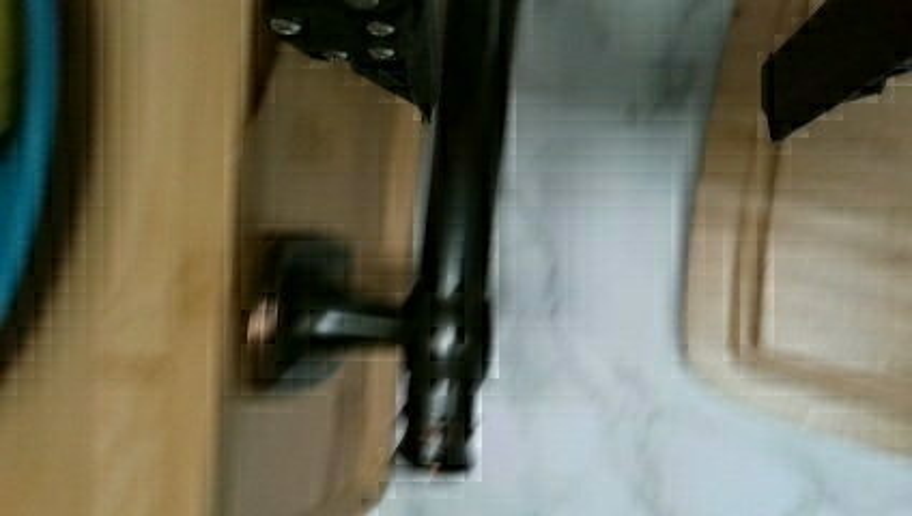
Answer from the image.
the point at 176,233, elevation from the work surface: 132 mm
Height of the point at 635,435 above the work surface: 0 mm
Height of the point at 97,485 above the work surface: 130 mm
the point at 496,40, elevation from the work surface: 88 mm
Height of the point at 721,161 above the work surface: 18 mm
